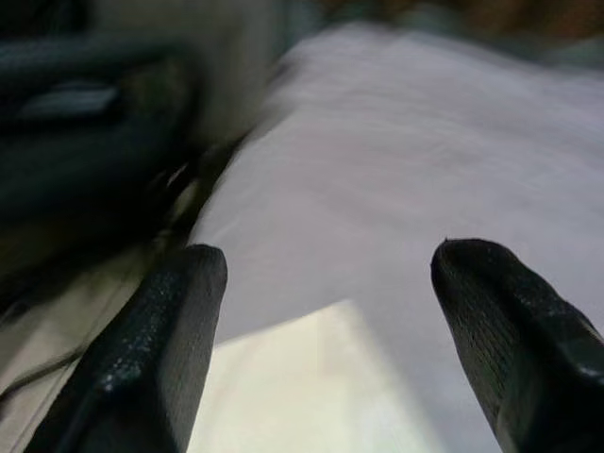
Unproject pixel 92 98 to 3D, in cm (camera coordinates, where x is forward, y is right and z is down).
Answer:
(81.3, -45.4, -27.1)

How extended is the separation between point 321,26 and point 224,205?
61.1 centimetres

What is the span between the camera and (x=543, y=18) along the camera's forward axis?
2.710ft

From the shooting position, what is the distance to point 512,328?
66mm

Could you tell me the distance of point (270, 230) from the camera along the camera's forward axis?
45.5cm

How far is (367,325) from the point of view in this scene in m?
0.367

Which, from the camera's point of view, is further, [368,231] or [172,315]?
[368,231]

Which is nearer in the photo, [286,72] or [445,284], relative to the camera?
[445,284]

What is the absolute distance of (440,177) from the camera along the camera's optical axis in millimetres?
570

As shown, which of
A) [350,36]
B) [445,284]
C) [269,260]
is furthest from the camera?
[350,36]

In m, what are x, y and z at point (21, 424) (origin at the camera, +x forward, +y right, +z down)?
(0.727, -0.539, 0.378)

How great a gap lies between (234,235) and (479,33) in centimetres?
75.8

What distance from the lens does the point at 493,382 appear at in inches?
2.93

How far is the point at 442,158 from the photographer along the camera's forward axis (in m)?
0.616

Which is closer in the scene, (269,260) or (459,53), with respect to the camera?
(269,260)

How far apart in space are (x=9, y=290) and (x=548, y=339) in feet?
3.434

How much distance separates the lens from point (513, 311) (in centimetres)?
6.7

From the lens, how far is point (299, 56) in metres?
0.875

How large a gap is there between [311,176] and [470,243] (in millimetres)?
460

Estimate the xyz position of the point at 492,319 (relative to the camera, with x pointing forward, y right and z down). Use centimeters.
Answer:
(7.3, 3.6, 1.8)

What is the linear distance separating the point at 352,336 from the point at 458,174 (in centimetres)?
34.9

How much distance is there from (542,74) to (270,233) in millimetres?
840

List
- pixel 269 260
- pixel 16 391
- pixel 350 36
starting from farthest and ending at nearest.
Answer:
pixel 350 36, pixel 16 391, pixel 269 260
